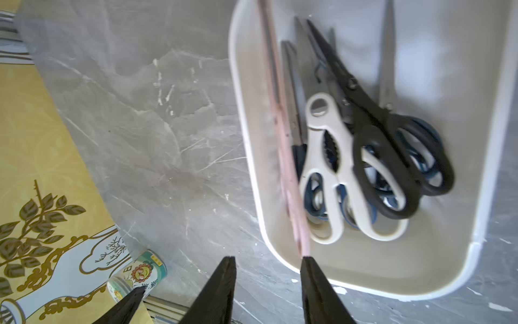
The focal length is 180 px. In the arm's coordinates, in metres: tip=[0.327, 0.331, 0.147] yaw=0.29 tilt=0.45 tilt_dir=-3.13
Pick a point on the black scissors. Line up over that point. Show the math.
Black scissors: pixel (378, 126)
Spot straight below the gripper: (304, 187)
Gap right in the picture ≈ 0.050 m
Gap up in the picture ≈ 0.057 m
Picture right, in the arm's axes = (cos(yaw), sin(yaw)) = (cos(0.29), sin(0.29)) = (0.958, 0.286)
Picture up, in the arm's axes = (-sin(yaw), cos(yaw)) = (-0.286, 0.958)
Move = gap right · picture right + gap up · picture up = 0.050 · (0.958, 0.286) + 0.057 · (-0.286, 0.958) = (0.032, 0.069) m
Goal = tip + move = (0.327, 0.331) + (0.032, 0.069) = (0.359, 0.400) m
Distance to move = √(0.032² + 0.069²) = 0.076 m
Lined up to begin with (within 0.02 m)? 0.076 ≥ 0.02, so no
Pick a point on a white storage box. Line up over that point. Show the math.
White storage box: pixel (456, 38)
Spot straight below the gripper: (304, 187)
Gap right in the picture ≈ 0.095 m
Gap up in the picture ≈ 0.118 m
Picture right, in the arm's axes = (cos(yaw), sin(yaw)) = (cos(0.29), sin(0.29)) = (0.958, 0.286)
Picture up, in the arm's axes = (-sin(yaw), cos(yaw)) = (-0.286, 0.958)
Move = gap right · picture right + gap up · picture up = 0.095 · (0.958, 0.286) + 0.118 · (-0.286, 0.958) = (0.057, 0.140) m
Goal = tip + move = (0.327, 0.331) + (0.057, 0.140) = (0.384, 0.471) m
Distance to move = √(0.057² + 0.140²) = 0.151 m
Lined up to begin with (within 0.02 m)? 0.151 ≥ 0.02, so no
